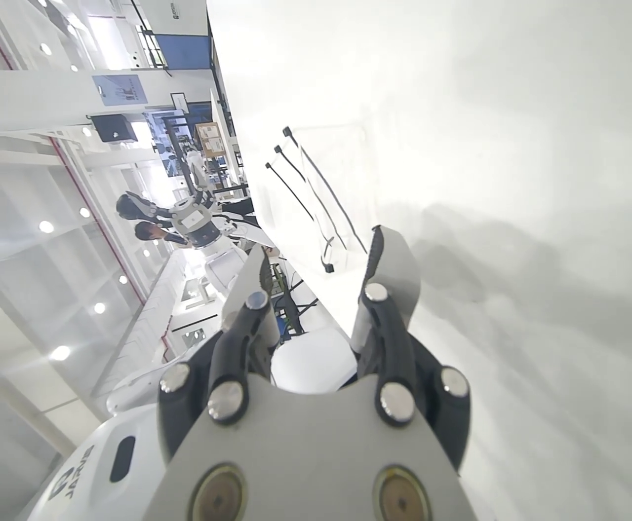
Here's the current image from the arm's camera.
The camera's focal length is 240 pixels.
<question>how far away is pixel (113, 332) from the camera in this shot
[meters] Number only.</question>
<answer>4.54</answer>
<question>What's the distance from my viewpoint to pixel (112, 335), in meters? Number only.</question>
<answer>4.50</answer>
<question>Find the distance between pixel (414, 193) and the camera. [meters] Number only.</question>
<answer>0.11</answer>
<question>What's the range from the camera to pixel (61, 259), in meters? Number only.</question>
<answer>3.94</answer>
